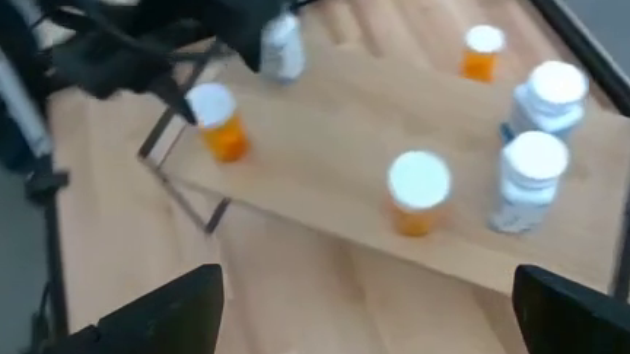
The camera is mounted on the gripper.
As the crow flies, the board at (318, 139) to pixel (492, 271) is 0.20 m.
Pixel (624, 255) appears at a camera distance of 0.33 m.
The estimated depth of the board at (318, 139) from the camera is 0.45 m.
